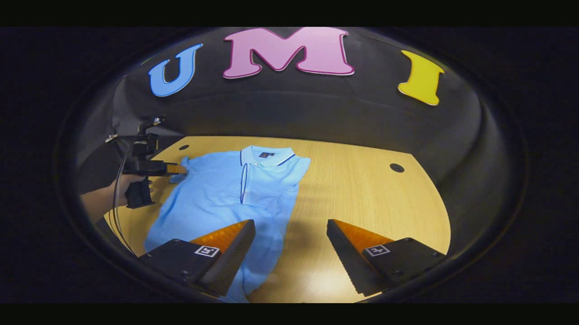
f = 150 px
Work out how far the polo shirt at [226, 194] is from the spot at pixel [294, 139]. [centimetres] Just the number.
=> 38.1
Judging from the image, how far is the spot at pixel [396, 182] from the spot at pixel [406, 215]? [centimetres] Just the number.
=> 14.6
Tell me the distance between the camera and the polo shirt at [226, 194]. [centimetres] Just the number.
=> 33.5
